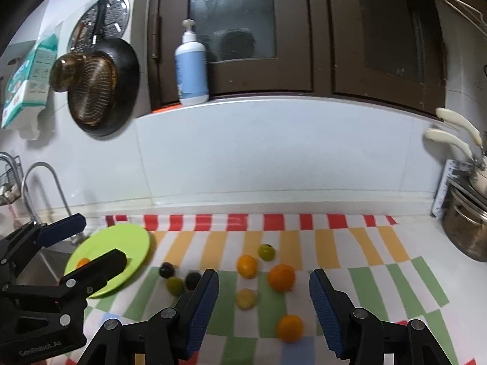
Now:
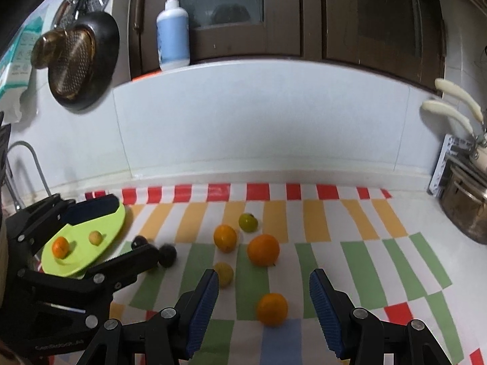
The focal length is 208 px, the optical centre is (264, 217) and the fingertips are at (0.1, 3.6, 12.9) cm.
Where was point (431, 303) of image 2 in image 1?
[429, 320]
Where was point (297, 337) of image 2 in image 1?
[311, 352]
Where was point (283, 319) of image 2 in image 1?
[299, 337]
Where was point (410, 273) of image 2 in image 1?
[411, 294]
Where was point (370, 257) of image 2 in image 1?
[375, 281]
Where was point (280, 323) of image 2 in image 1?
[297, 340]
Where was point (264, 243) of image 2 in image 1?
[282, 271]
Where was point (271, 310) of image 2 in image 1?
[288, 328]
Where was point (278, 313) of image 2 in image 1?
[295, 331]
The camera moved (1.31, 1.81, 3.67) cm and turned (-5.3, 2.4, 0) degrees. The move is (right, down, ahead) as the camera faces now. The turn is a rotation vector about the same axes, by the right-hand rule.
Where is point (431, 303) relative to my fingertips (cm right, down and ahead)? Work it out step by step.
In image 1: (429, 320)
Lens distortion: too large to triangulate
Depth ≈ 18.8 cm
Right of the camera ≈ 22.0 cm
Down from the camera ≈ 11.3 cm
Offset = (right, down, depth) - fingertips = (22.0, 11.3, 18.8) - (0.1, 3.6, 12.9) = (21.9, 7.7, 5.9) cm
Between the fingers? no
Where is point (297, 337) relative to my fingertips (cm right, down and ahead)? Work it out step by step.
In image 1: (311, 352)
Lens distortion: too large to triangulate
Depth ≈ 18.2 cm
Right of the camera ≈ 3.4 cm
Down from the camera ≈ 12.1 cm
Offset = (right, down, depth) - fingertips = (3.4, 12.1, 18.2) - (0.1, 3.6, 12.9) = (3.3, 8.5, 5.3) cm
Between the fingers? no
